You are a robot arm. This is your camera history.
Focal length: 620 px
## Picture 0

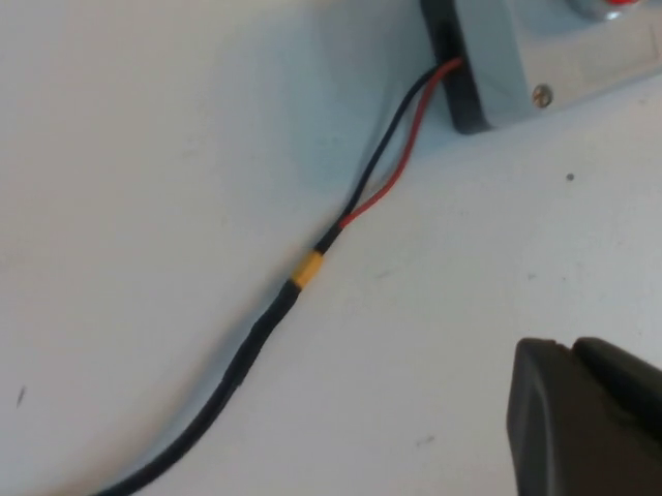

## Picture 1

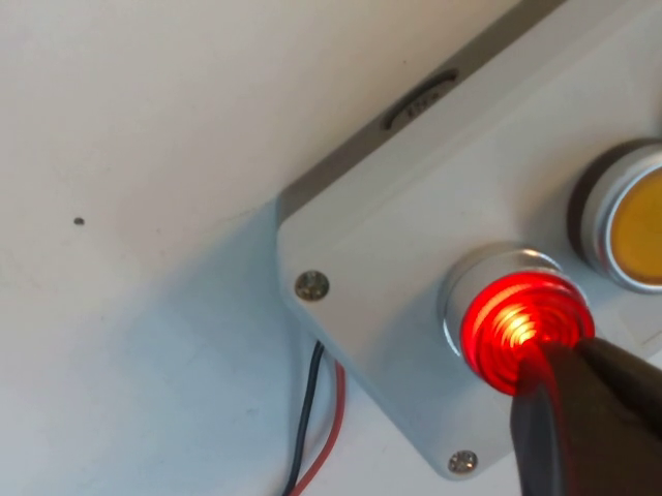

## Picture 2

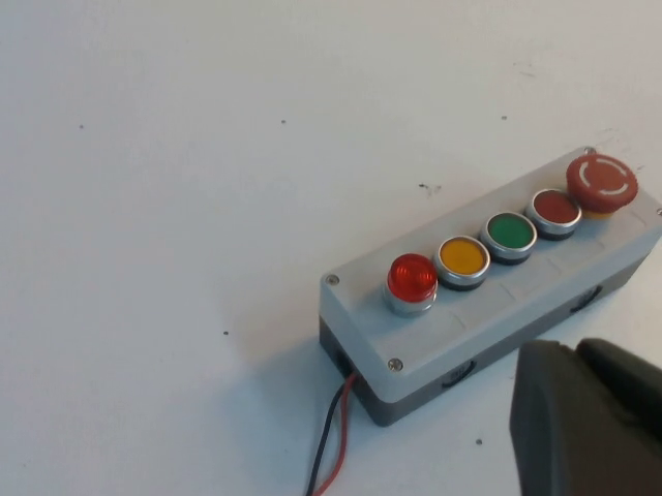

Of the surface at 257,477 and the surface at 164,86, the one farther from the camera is the surface at 164,86.
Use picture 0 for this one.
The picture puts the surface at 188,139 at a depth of 25.5 centimeters.
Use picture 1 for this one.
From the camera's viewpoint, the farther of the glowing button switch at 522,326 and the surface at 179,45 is the surface at 179,45.
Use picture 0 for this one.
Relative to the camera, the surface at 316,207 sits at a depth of 26.4 centimeters.
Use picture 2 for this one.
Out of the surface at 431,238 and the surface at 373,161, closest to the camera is the surface at 431,238.
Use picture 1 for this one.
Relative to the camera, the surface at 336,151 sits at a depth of 18.3 centimeters.
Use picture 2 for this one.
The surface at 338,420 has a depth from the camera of 36.0 centimeters.
